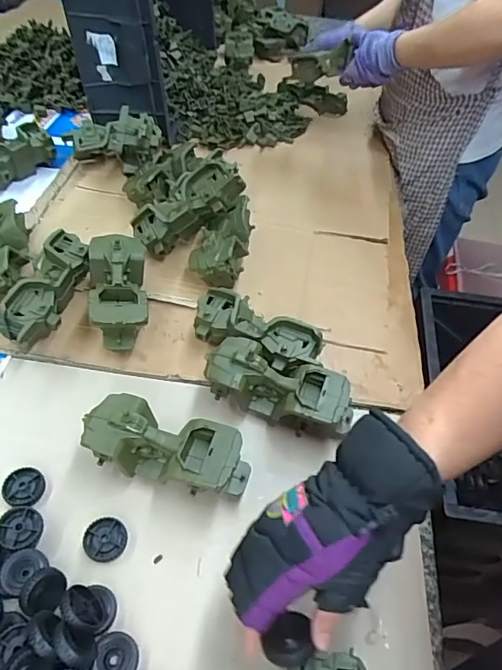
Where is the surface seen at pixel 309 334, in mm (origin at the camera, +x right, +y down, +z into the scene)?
(75, 0, 633)

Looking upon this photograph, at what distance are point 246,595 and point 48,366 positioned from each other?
0.437 metres

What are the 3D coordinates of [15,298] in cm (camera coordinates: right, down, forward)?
(-31.0, -4.8, 63.1)

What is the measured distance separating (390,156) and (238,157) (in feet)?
1.119

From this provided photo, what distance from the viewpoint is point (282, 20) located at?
1458 mm

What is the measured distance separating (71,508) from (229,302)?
0.323 m

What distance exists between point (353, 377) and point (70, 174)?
694 mm

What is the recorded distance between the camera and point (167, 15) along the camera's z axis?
1.320 meters

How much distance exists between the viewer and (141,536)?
50.7cm

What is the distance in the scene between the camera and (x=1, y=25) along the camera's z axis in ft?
5.397

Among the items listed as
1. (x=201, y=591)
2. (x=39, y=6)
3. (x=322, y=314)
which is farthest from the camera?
(x=39, y=6)

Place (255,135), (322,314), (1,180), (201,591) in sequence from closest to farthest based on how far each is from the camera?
1. (201,591)
2. (322,314)
3. (1,180)
4. (255,135)

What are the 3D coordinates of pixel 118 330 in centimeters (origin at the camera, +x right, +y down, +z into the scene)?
(-17.7, -0.5, 64.5)

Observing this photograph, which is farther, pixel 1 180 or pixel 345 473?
pixel 1 180

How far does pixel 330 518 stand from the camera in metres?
0.354

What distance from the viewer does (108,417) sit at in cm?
52.9

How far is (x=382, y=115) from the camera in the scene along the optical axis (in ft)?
3.573

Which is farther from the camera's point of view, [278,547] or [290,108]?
[290,108]

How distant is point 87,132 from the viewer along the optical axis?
37.38 inches

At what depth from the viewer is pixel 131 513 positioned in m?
0.520

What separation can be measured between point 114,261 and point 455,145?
2.348 ft

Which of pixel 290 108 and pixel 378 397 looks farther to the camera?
pixel 290 108

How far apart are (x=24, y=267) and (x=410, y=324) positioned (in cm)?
59.1
